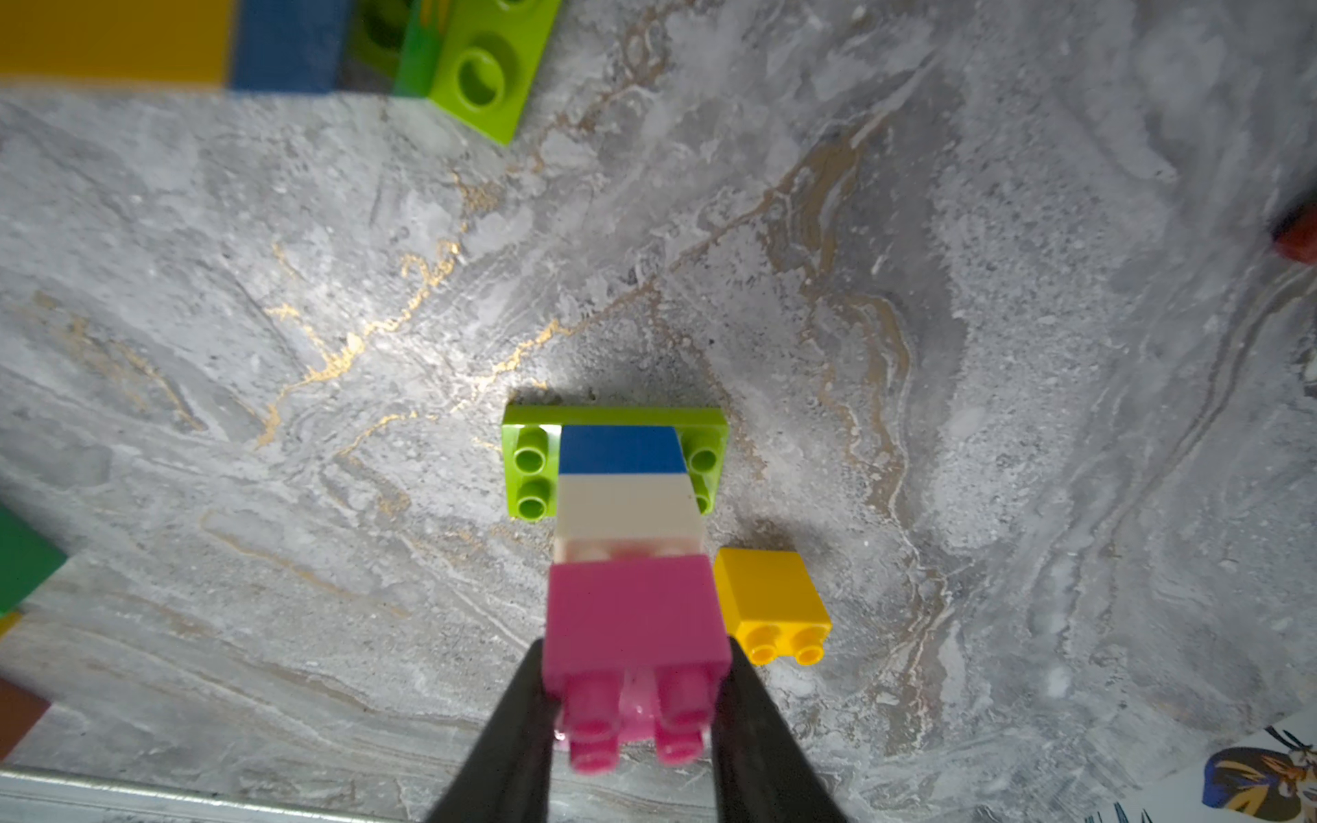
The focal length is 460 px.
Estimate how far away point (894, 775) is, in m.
0.269
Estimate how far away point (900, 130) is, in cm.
9.5
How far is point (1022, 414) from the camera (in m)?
0.137
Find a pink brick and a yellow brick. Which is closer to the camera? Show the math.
Pink brick: at (638, 653), depth ~ 7.6 cm
Yellow brick: at (775, 615), depth ~ 14.1 cm
Depths: 7.6 < 14.1
Closer: pink brick
